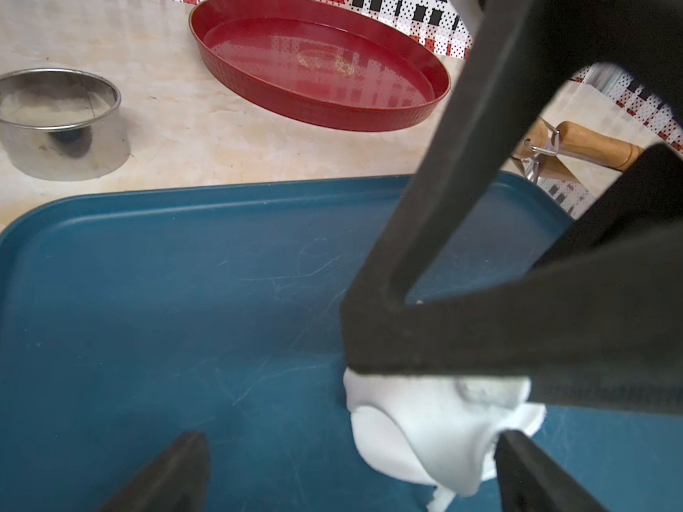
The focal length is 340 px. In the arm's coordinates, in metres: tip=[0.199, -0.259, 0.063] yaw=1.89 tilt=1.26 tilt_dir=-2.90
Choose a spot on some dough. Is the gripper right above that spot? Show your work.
Dough: pixel (429, 431)
Where the gripper would land: (348, 450)
Gap right in the picture ≈ 0.022 m
Gap up in the picture ≈ 0.004 m
Picture right, in the arm's axes = (cos(yaw), sin(yaw)) = (cos(1.89), sin(1.89)) = (-0.314, 0.949)
Picture up, in the arm's axes = (-sin(yaw), cos(yaw)) = (-0.949, -0.314)
Move = gap right · picture right + gap up · picture up = 0.022 · (-0.314, 0.949) + 0.004 · (-0.949, -0.314) = (-0.011, 0.020) m
Target = tip + move = (0.199, -0.259) + (-0.011, 0.020) = (0.188, -0.239) m
Distance to move = √((-0.011)² + 0.020²) = 0.023 m
Lined up (within 0.02 m)? 0.023 ≥ 0.02, so no
